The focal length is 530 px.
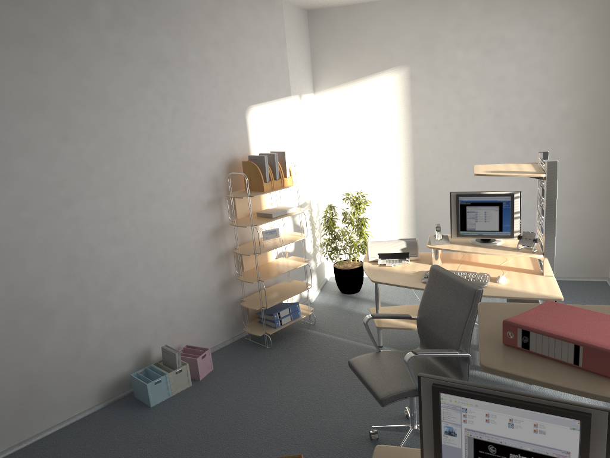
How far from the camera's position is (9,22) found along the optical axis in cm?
330

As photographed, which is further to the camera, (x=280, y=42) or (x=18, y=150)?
(x=280, y=42)

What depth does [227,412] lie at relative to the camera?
150 inches

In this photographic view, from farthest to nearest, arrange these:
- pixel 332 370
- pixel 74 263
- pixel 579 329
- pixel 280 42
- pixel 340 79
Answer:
1. pixel 340 79
2. pixel 280 42
3. pixel 332 370
4. pixel 74 263
5. pixel 579 329

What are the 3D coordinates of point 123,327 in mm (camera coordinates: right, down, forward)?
(-1410, 764, 4092)

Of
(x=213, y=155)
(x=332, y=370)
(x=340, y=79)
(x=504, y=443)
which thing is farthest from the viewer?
(x=340, y=79)

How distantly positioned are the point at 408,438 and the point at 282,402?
1022mm

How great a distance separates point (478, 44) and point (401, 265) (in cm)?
249

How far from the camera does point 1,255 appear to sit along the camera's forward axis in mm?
3414

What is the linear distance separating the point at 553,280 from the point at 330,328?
2.04 m

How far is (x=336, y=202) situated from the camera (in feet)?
20.0

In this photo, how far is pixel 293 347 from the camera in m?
4.66

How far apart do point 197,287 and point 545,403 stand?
11.5ft

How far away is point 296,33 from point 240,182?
169cm

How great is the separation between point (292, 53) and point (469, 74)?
1.80 m

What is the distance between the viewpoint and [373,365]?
10.4ft

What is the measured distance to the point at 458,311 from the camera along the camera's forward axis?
9.86 ft

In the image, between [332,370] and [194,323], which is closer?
[332,370]

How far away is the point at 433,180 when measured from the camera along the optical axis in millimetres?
5715

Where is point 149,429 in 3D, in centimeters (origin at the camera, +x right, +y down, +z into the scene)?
(-109, 140, 369)

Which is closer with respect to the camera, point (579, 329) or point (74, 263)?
point (579, 329)

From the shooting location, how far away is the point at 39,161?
351 centimetres

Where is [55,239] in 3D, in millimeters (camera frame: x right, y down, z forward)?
(-1722, 72, 3648)
